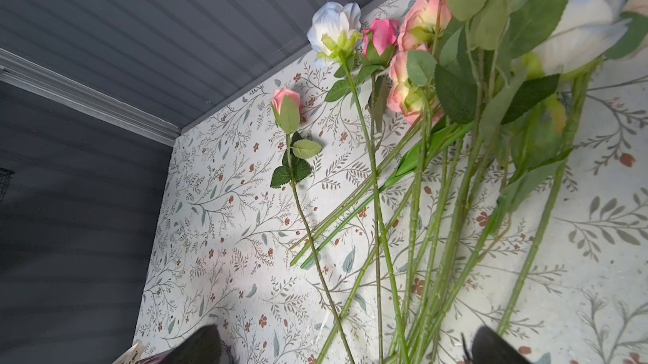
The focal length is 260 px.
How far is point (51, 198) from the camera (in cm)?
57.9
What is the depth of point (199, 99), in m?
0.680
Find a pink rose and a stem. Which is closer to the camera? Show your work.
Pink rose: pixel (419, 25), depth ≈ 27.4 cm
Stem: pixel (288, 137), depth ≈ 41.2 cm
Compare the depths: 27.4 < 41.2
Answer: pink rose
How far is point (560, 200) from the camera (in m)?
0.218
